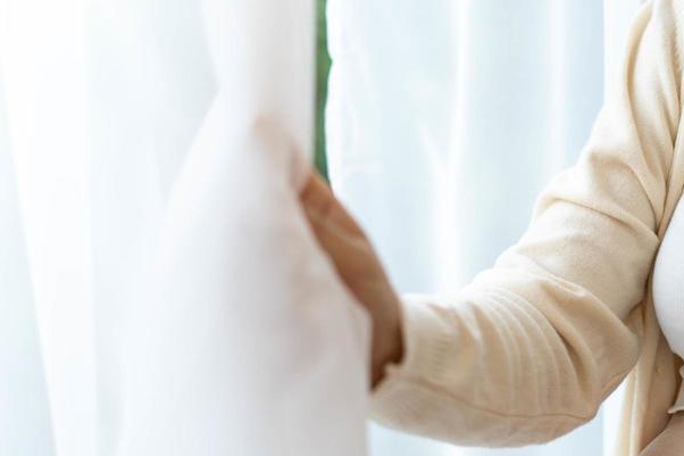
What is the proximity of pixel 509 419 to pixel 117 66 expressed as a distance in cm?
38

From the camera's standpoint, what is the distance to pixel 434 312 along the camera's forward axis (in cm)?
88

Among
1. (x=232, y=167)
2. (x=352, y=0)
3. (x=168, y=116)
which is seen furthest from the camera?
(x=352, y=0)

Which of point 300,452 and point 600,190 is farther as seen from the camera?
point 600,190

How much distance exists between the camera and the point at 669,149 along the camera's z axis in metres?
1.07

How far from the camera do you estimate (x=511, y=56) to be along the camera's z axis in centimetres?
165

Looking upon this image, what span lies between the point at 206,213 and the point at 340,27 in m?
1.08

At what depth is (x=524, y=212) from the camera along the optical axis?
1681mm

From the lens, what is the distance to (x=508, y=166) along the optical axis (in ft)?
5.50

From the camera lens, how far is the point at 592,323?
3.29ft

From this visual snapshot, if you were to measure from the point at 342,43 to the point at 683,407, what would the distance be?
2.62 ft

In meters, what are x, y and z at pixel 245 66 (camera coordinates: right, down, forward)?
(-0.04, -0.07, 0.65)

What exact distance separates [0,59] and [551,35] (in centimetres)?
76

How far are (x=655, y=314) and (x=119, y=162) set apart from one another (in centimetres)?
40

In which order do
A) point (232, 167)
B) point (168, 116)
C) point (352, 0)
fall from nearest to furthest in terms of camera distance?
point (232, 167), point (168, 116), point (352, 0)

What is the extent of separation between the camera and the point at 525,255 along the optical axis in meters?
1.03

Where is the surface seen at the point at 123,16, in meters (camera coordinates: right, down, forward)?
(-0.15, -0.15, 1.06)

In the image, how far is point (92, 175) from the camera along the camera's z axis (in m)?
1.08

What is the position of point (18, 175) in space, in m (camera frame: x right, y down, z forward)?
(-0.23, -0.04, 1.09)

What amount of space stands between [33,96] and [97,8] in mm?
79

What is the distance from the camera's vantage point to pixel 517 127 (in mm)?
1669

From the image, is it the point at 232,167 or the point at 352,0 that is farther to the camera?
the point at 352,0

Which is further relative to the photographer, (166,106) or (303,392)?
(166,106)
